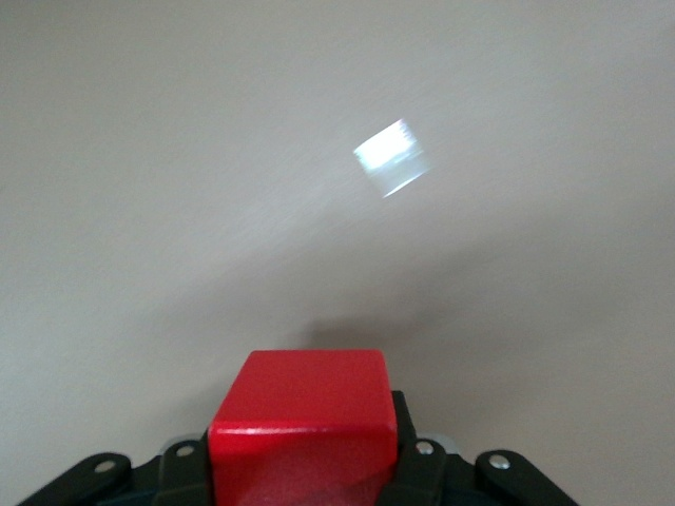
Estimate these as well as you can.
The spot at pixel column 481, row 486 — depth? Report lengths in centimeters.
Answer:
10.3 cm from the camera.
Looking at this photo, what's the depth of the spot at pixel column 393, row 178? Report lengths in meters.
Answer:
Approximately 0.208 m.
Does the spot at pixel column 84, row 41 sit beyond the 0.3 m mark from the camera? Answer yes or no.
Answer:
no
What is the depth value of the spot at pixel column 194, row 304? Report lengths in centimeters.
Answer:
21.1 cm or so.
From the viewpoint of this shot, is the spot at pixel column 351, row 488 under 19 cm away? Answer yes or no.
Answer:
yes
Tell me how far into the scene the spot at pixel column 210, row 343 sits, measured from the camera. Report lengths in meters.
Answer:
It's 0.212 m away.
